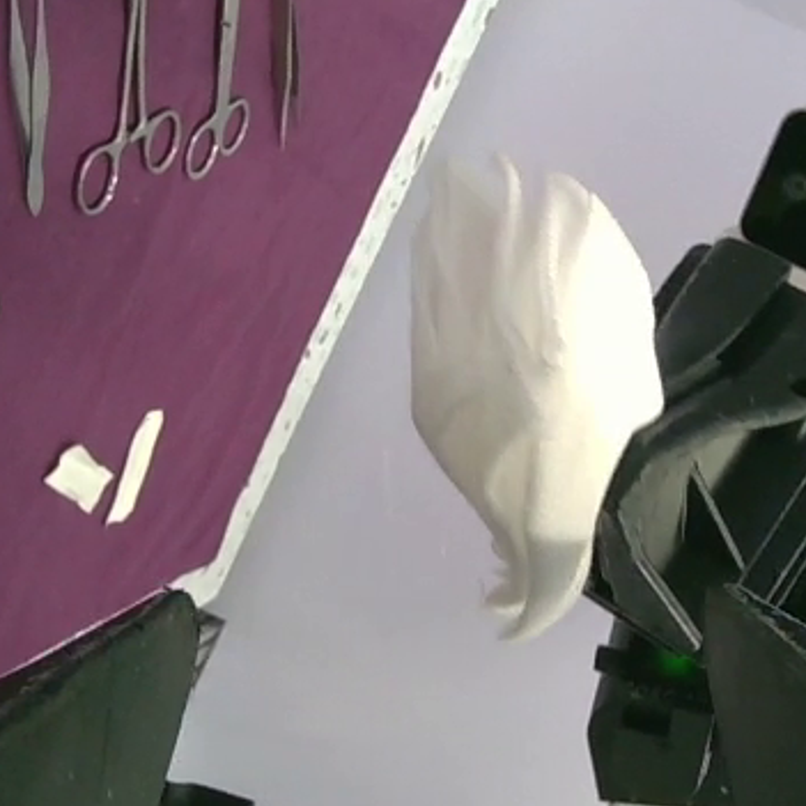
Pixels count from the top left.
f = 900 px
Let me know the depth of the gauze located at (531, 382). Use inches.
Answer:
Approximately 4.9 inches.
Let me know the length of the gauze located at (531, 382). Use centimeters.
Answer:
Approximately 7.2 centimeters.
